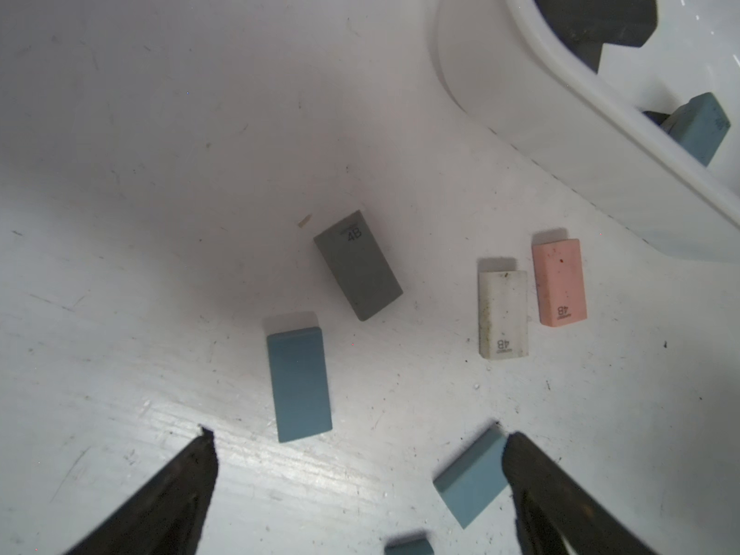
Input: distance from fingertips to the white eraser at pixel (501, 286)? (in cm)
Output: 11.2 centimeters
Input: distance from fingertips to the pink eraser at pixel (559, 286)? (in cm)
Output: 14.4 centimeters
Input: distance from fingertips to the dark eraser at pixel (346, 243)? (in cm)
Output: 8.0 centimeters
